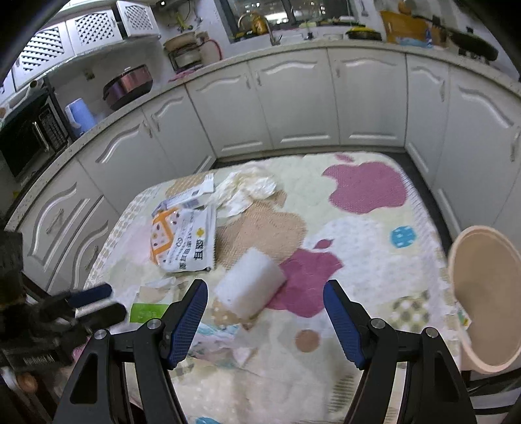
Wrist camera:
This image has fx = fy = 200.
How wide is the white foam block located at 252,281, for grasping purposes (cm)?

6 centimetres

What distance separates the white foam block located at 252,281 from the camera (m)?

0.16 metres

